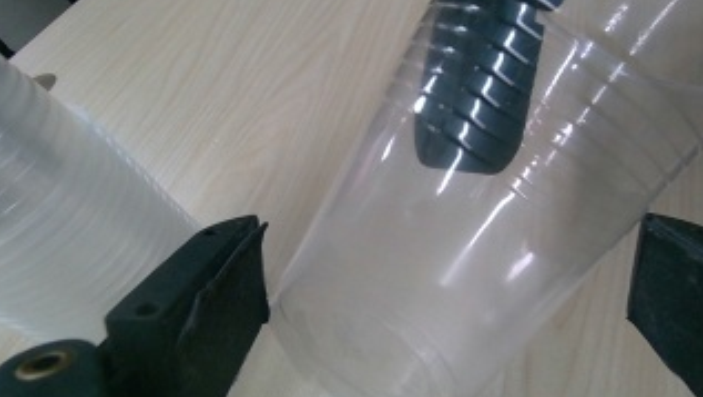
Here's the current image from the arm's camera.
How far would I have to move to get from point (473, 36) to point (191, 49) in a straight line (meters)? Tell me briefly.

The distance separating point (473, 36) and point (191, 49) is roughly 0.334 meters.

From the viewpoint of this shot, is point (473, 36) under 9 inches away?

Yes

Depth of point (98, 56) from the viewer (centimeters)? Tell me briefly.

The range from the camera to point (98, 56) is 44.0 centimeters.

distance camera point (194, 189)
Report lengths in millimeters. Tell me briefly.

Point (194, 189) lies at roughly 281 millimeters from the camera.

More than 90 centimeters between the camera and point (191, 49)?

No

